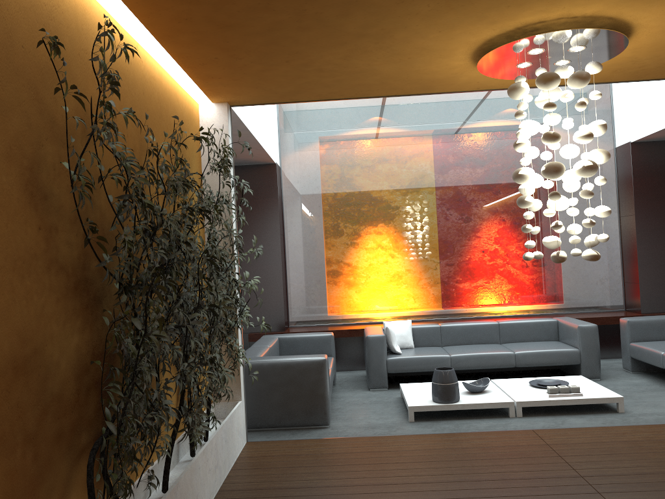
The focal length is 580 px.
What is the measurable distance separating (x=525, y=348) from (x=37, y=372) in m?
5.86

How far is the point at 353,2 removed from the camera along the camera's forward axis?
3220 mm

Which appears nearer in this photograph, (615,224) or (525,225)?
(525,225)

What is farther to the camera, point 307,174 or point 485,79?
point 307,174

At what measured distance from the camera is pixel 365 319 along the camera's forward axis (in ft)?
28.2

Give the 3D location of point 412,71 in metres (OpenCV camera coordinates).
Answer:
(0.62, -1.38, 4.47)

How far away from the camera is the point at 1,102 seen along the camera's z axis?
7.02 feet

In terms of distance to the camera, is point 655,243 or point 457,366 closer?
point 457,366

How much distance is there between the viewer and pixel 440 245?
859 cm

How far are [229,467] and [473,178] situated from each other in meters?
5.78

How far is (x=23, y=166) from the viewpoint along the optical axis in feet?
7.43

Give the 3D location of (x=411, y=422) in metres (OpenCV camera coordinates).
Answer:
(0.75, 1.64, 5.45)

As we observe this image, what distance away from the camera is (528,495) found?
3665mm

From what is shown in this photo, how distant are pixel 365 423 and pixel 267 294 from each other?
124 inches

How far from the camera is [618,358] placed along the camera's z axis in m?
7.99

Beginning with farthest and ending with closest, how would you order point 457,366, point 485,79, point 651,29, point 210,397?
point 457,366, point 485,79, point 651,29, point 210,397

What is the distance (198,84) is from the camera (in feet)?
14.8

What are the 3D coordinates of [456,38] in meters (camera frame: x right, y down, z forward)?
(0.83, -1.40, 3.82)

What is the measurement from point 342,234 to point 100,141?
248 inches

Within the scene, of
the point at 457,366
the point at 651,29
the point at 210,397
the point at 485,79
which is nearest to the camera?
the point at 210,397

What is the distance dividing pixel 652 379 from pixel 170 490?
582cm

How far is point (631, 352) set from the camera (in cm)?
696

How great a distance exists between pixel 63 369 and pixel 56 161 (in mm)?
904
